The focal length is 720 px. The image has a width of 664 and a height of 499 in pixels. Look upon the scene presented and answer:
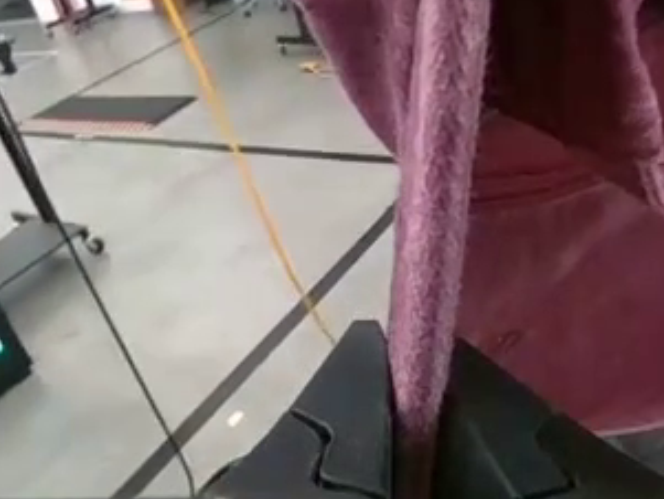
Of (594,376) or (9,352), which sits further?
(9,352)

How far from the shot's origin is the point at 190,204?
135.00 inches

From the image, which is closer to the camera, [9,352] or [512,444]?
[512,444]

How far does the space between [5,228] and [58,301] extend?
0.70m

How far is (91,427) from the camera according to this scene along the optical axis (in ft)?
7.59

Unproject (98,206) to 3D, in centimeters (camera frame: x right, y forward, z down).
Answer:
(-120.2, 365.5, -22.2)

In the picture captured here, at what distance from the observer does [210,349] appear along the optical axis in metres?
2.48

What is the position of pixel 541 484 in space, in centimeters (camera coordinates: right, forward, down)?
(1.8, 6.1, 2.0)

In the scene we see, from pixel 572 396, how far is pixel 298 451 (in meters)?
0.10

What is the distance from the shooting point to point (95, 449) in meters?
2.22

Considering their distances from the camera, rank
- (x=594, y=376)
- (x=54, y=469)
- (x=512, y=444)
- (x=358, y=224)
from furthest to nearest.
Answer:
(x=358, y=224)
(x=54, y=469)
(x=594, y=376)
(x=512, y=444)

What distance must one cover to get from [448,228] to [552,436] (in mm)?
23

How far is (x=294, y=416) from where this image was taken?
0.08 meters

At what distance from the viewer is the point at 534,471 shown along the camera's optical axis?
64 mm

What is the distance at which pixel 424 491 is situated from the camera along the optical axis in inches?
3.43

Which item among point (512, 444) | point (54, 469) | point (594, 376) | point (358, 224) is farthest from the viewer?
point (358, 224)

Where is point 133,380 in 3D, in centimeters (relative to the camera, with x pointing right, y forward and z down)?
(-67.8, 245.1, 44.7)

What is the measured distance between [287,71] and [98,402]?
2.83m

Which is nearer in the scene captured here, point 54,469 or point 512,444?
point 512,444

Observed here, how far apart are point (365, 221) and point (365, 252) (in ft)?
0.68

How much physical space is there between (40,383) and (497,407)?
2.75 metres

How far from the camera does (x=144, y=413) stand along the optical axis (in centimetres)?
230.1

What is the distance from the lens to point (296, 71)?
15.101 ft
